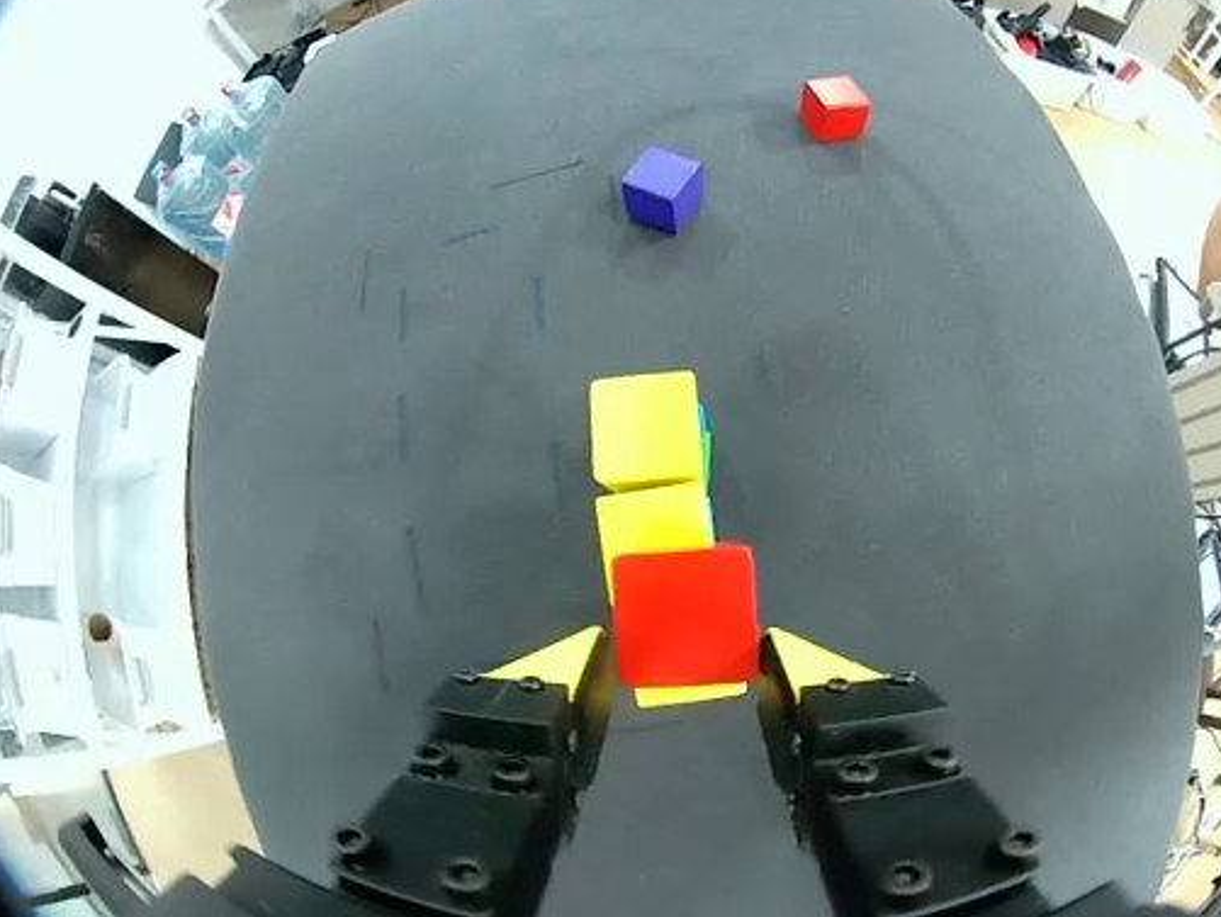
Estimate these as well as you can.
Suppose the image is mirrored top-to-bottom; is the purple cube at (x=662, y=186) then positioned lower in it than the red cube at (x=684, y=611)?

Yes

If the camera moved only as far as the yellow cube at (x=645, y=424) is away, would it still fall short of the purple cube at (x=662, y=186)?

Yes

